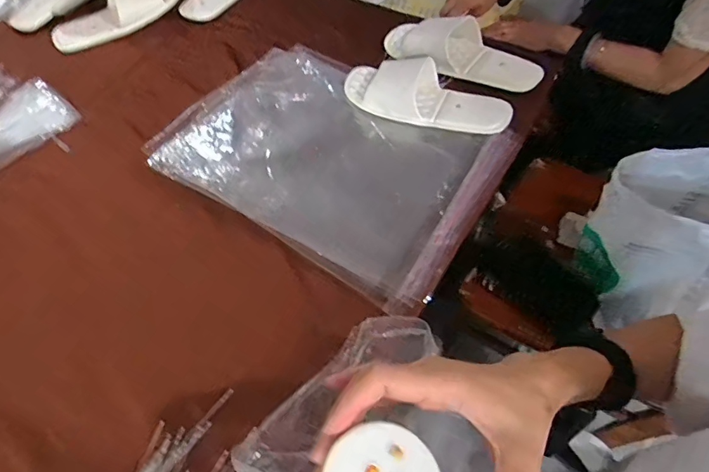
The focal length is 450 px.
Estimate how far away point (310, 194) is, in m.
0.560
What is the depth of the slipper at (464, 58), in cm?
66.3
